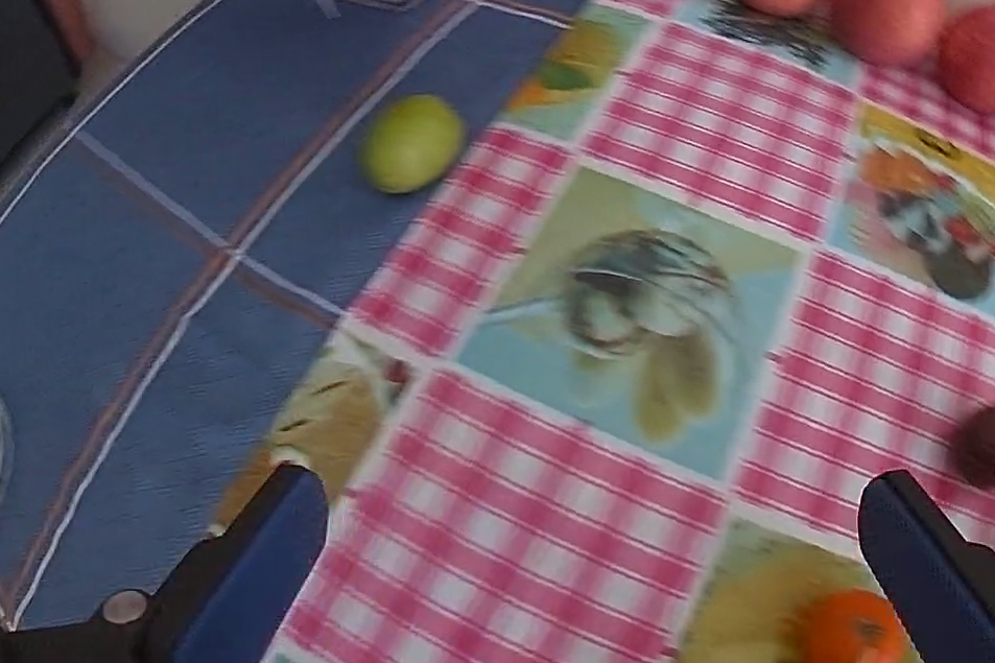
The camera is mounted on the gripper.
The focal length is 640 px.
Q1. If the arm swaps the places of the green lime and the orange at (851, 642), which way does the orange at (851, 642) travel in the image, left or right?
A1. Left.

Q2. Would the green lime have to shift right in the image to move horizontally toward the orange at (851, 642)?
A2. Yes.

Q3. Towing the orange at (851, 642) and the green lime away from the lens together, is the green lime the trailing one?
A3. No.

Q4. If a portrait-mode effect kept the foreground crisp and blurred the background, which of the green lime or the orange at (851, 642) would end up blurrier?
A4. The green lime.

